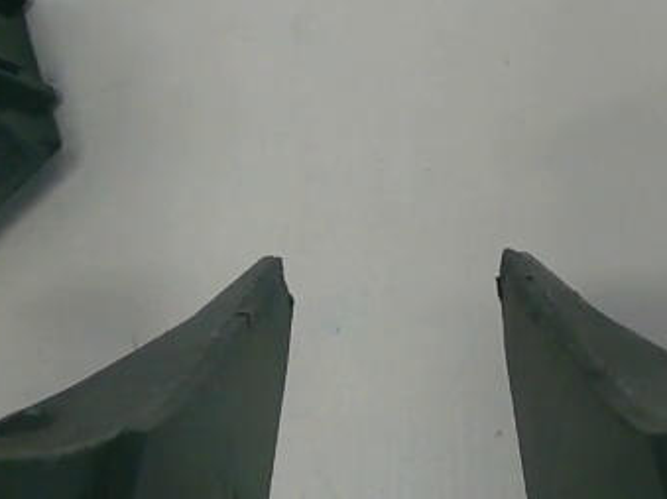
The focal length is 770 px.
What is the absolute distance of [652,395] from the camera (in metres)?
0.08

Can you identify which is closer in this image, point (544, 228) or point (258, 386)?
point (258, 386)

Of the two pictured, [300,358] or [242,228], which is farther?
[242,228]

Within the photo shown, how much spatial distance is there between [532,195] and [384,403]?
9.4cm

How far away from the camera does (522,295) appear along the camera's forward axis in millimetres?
127

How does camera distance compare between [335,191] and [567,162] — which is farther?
[335,191]

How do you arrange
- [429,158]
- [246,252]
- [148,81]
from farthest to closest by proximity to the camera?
[148,81]
[246,252]
[429,158]

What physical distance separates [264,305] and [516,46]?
0.20m

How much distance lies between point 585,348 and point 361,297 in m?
0.21

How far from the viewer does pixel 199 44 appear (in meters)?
0.39

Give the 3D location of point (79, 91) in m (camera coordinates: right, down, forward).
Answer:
(-0.144, -0.090, 0.443)

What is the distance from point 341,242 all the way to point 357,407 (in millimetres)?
66

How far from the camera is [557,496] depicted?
10.3 cm

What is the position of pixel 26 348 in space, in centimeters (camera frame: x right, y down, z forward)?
(-15.8, 5.1, 41.8)

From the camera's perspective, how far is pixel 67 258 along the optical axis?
0.42m

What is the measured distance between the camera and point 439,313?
0.28 m

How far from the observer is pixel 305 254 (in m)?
0.33

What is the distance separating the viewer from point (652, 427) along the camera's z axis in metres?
0.07

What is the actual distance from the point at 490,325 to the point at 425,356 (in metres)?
0.03

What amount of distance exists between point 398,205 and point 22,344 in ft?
0.76

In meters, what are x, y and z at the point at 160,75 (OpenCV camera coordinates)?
(-0.091, -0.092, 0.406)

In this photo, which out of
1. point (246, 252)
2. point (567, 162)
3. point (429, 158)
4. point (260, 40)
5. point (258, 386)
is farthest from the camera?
point (260, 40)

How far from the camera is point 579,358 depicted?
0.301 ft
